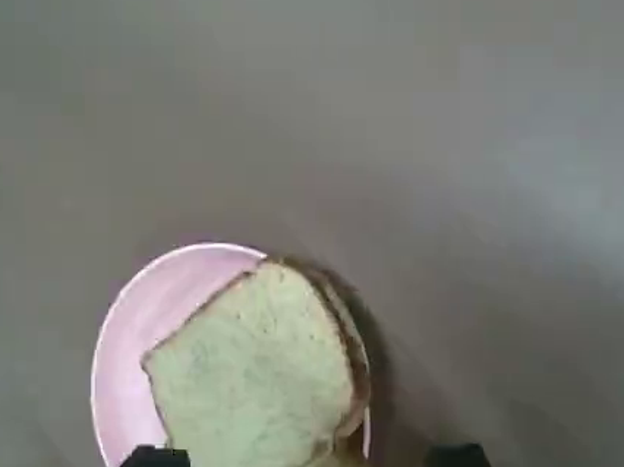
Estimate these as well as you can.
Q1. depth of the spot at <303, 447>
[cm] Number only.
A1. 28.1

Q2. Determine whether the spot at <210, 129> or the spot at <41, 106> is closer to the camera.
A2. spot at <210, 129>

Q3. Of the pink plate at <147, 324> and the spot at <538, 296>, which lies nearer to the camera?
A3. spot at <538, 296>

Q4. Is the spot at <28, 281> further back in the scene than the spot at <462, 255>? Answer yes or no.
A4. yes

